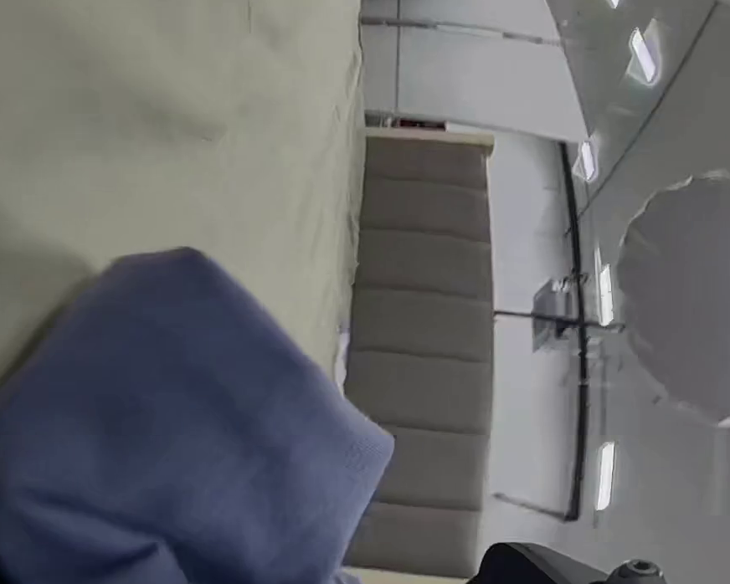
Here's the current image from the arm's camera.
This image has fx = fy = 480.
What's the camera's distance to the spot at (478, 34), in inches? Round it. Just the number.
122

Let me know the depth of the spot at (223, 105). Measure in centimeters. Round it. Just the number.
24

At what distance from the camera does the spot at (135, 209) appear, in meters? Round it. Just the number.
0.16

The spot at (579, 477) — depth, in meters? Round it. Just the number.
5.74

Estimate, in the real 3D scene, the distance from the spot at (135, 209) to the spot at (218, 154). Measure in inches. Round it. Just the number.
4

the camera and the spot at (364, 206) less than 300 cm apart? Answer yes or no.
Yes

